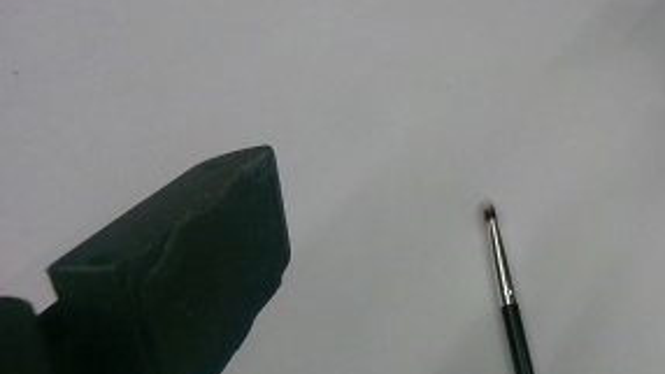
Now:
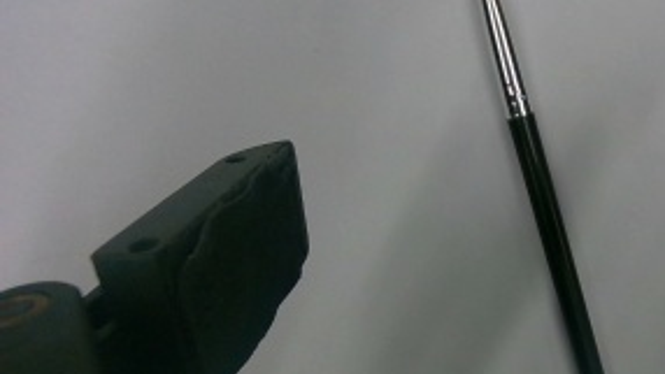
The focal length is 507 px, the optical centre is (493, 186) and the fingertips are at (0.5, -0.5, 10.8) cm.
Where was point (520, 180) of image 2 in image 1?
[506, 346]
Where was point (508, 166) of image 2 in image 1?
[498, 337]
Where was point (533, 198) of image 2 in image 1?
[515, 359]
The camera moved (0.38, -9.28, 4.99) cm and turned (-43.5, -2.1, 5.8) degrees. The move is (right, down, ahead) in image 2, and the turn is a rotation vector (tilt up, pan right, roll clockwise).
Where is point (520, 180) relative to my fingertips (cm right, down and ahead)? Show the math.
Match in image 1: (506, 346)
Lens distortion: small
Without the rotation = (506, 346) rotated by (43.5, 2.1, -5.8) degrees = (523, -64)
Disparity in y = -64 - 180 = -244 px
Pixels from centre = -64 - 186 = -250 px
Depth = (focal length × move down - pixels from centre × move ahead) / disparity = (507 × (-9.28) - (-250) × 4.99) / (-244) = (-4704.96 - (-1247.5)) / (-244) = -3457.46 / (-244) = 14.2 cm
Right of the camera = (x - centre x) × depth / focal length = (520 - 493) × 14.2 / 507 = 0.8 cm
Down from the camera = (y - centre y) × depth / focal length = (180 - 186) × 14.2 / 507 = -0.2 cm
Offset = (right, down, depth) - fingertips = (0.8, -0.2, 14.2) - (0.5, -0.5, 10.8) = (0.3, 0.3, 3.4) cm
Between the fingers? no
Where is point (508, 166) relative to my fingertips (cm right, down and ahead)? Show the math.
Match in image 1: (498, 337)
Lens distortion: small
Without the rotation = (498, 337) rotated by (43.5, 2.1, -5.8) degrees = (514, -73)
Disparity in y = -73 - 166 = -239 px
Pixels from centre = -73 - 186 = -259 px
Depth = (focal length × move down - pixels from centre × move ahead) / disparity = (507 × (-9.28) - (-259) × 4.99) / (-239) = (-4704.96 - (-1292.41)) / (-239) = -3412.55 / (-239) = 14.3 cm
Right of the camera = (x - centre x) × depth / focal length = (508 - 493) × 14.3 / 507 = 0.4 cm
Down from the camera = (y - centre y) × depth / focal length = (166 - 186) × 14.3 / 507 = -0.6 cm
Offset = (right, down, depth) - fingertips = (0.4, -0.6, 14.3) - (0.5, -0.5, 10.8) = (-0.1, -0.1, 3.5) cm
Between the fingers? no
